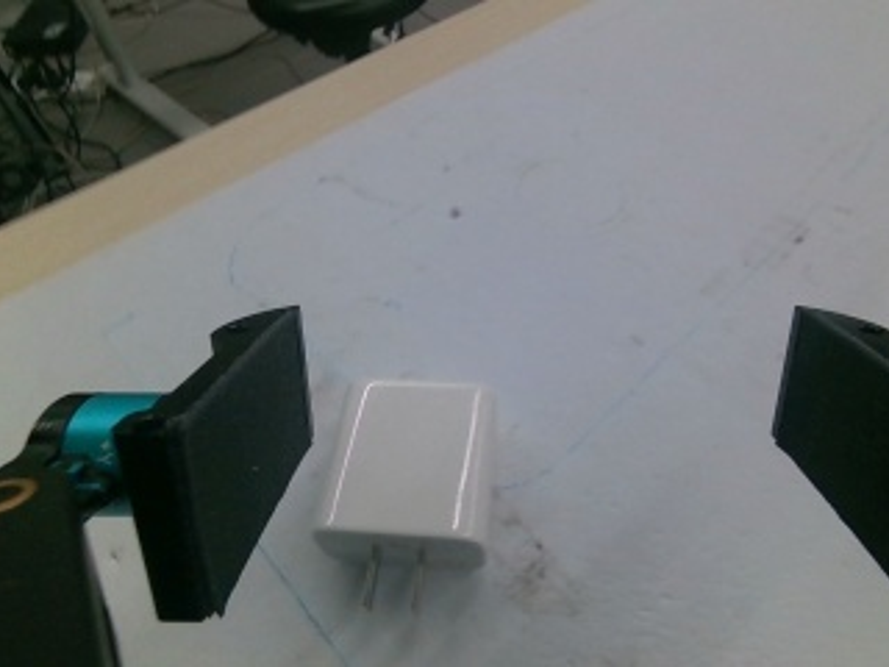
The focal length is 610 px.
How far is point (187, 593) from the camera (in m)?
0.07
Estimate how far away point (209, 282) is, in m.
0.25
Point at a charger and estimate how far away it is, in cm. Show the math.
Pixel: (406, 473)
Edges: (400, 558), (410, 381)
Apparent span = √((410 - 400)² + (558 - 381)²) = 177 px
Physical span ≈ 5.1 cm
Depth = focal length · physical span / apparent span = 610 · 5.1 / 177 = 17.6 cm
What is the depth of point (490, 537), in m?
0.18
